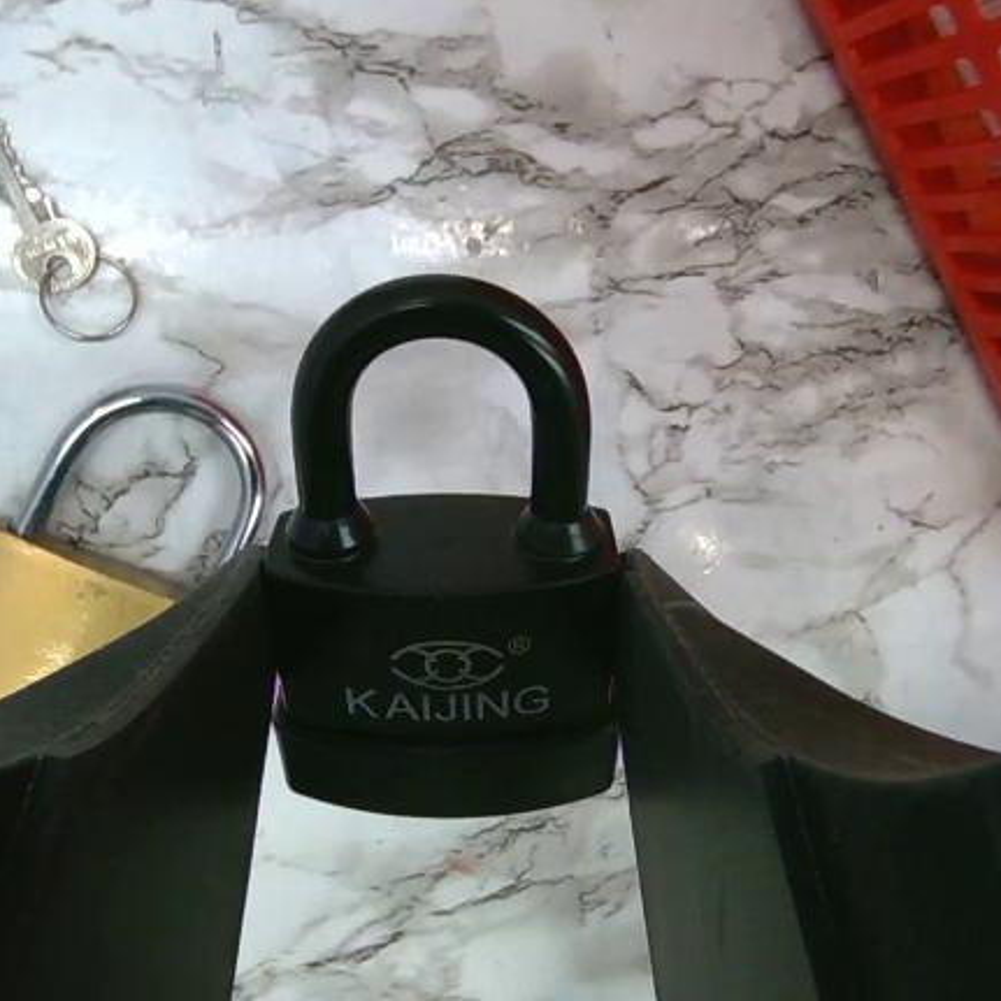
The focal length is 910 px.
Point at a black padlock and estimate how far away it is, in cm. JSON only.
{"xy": [442, 623], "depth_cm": 12.6}
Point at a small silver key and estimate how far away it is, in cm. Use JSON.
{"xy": [54, 247], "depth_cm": 22.5}
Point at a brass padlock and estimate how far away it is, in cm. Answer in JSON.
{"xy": [33, 605], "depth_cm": 22.1}
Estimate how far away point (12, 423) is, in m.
0.23
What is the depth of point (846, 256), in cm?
29.4
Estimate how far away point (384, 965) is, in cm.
28.4
